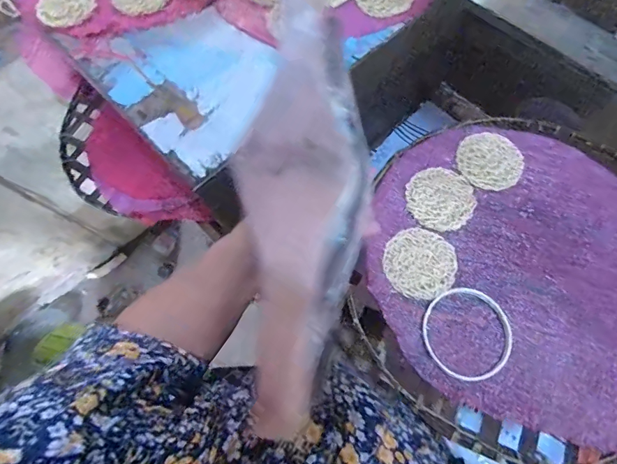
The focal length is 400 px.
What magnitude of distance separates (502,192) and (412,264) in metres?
0.149

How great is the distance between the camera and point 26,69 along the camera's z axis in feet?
3.063

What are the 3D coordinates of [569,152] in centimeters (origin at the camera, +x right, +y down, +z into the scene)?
(33.5, -10.2, 47.3)

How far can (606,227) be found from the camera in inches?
16.88

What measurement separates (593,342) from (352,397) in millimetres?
260

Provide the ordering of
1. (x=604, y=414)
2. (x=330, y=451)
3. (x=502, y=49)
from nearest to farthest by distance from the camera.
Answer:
(x=330, y=451) < (x=604, y=414) < (x=502, y=49)

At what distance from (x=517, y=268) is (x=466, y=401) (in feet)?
0.499

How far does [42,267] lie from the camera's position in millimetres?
1380

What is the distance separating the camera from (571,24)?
68.1cm

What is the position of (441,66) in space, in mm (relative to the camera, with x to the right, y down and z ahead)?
(247, -305, 693)

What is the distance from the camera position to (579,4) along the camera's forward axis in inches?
26.38

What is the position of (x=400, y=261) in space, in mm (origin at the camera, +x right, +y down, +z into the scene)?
(104, 31, 434)

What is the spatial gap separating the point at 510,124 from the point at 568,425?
0.345 meters

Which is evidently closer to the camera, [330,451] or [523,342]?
[330,451]

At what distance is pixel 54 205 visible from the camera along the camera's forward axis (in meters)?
1.259

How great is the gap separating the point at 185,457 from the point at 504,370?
0.990 ft

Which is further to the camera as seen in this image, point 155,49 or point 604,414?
point 155,49

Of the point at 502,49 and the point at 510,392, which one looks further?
the point at 502,49

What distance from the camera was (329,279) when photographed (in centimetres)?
25.7

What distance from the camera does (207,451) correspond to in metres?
0.243

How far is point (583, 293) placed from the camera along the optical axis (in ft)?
1.344

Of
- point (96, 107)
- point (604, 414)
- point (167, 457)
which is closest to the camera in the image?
point (167, 457)

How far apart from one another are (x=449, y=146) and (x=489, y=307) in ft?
0.666
